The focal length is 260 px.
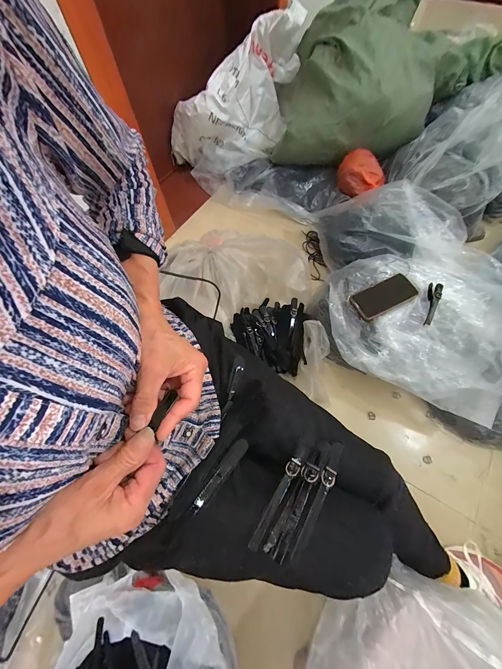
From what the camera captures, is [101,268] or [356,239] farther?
[356,239]

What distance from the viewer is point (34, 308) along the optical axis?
0.13m

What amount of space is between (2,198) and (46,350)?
7.3cm

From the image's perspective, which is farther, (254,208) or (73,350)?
(254,208)

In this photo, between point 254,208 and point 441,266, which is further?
point 254,208

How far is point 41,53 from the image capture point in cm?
14.4

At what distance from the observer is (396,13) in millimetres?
910

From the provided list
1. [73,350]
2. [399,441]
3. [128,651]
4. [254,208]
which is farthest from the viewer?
[254,208]

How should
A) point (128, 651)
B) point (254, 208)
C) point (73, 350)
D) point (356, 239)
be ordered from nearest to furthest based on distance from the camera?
point (73, 350) → point (128, 651) → point (356, 239) → point (254, 208)

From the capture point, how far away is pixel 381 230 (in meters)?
0.78

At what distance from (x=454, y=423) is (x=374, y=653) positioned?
0.54 m

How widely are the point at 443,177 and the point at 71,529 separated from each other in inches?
53.59

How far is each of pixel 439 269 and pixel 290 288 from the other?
431 millimetres

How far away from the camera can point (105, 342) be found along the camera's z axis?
6.53 inches

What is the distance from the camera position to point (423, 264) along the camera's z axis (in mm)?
753

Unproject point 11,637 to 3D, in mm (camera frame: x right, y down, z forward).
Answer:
(-441, 560, 482)

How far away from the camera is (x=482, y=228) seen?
109.2 centimetres

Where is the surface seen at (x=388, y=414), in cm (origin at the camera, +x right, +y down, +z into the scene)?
(38.5, 22.6, 73.3)

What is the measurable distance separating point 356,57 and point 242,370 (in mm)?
1150

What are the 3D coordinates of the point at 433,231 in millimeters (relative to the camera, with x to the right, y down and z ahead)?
(566, -321, 812)

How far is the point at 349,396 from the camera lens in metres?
0.75

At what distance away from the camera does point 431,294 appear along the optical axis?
0.71 m

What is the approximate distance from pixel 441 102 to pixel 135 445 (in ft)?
5.38
